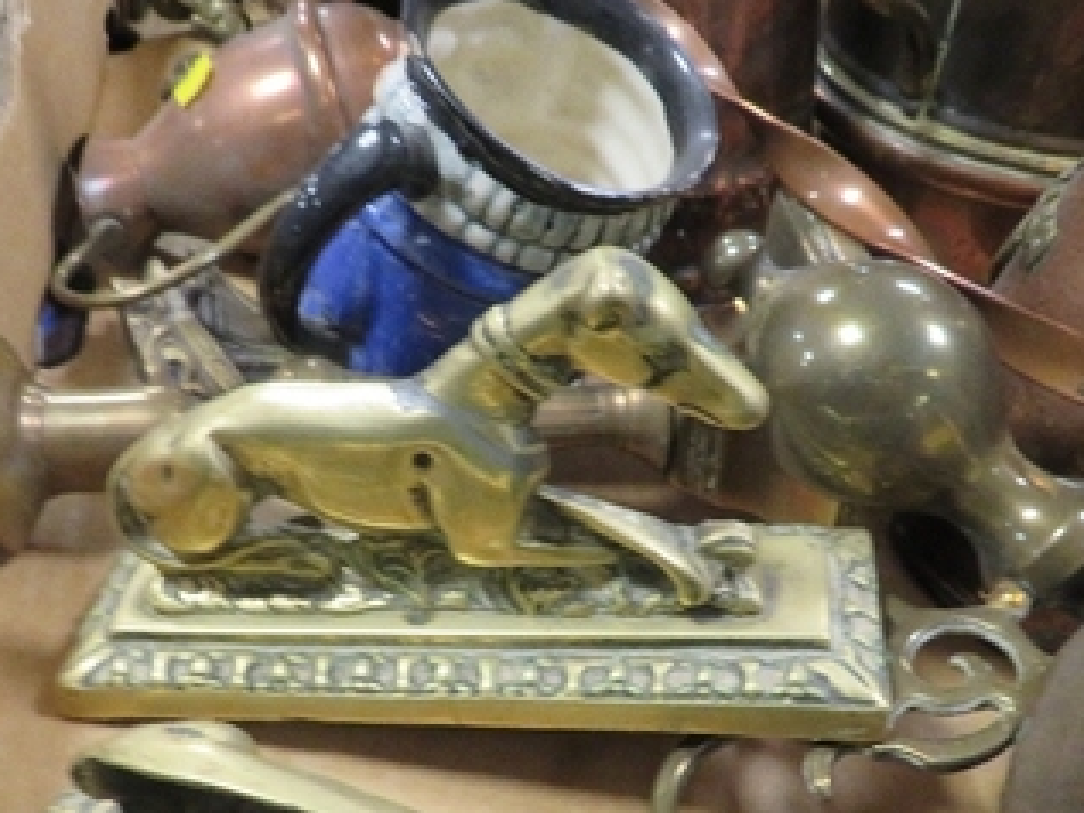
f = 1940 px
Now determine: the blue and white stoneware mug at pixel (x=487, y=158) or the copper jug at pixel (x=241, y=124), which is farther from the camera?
The copper jug
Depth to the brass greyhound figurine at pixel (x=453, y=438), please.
456 mm
